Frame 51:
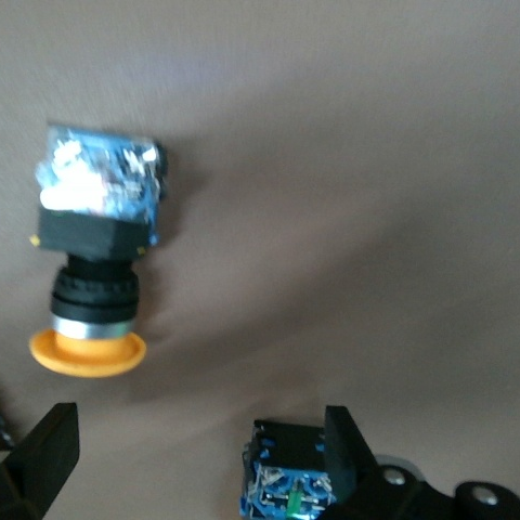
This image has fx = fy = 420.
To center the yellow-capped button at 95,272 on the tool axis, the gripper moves 3cm left and 6cm up.
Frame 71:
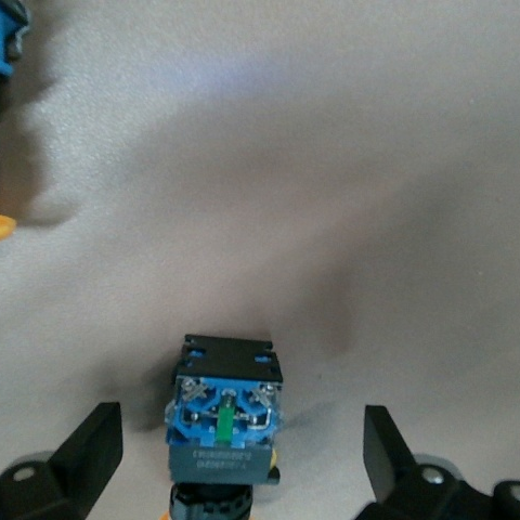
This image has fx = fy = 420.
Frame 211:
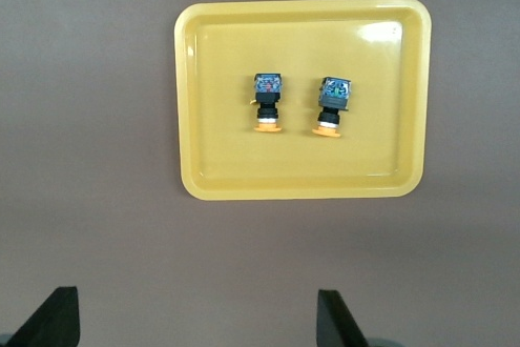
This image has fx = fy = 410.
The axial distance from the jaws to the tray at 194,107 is 41cm.
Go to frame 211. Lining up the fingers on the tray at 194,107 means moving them 3cm left and 7cm up.
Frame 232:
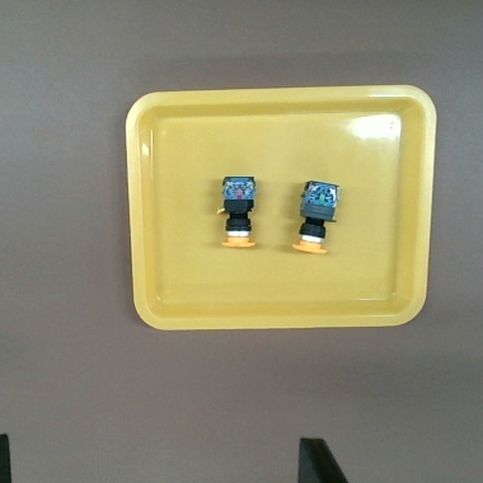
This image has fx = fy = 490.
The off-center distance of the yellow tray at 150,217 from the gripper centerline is 3cm left.
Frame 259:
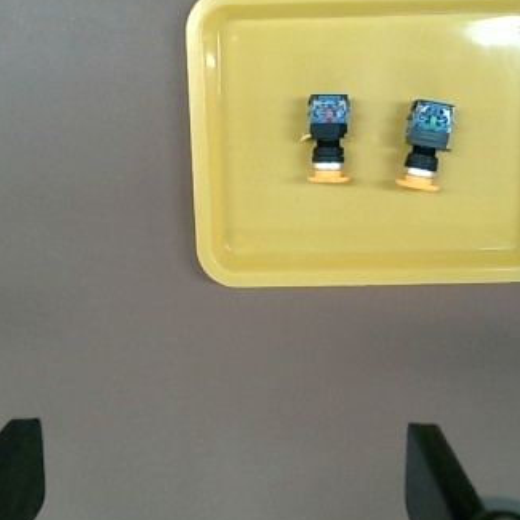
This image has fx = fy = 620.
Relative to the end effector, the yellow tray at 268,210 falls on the right.
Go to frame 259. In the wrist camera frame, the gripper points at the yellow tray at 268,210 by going up.
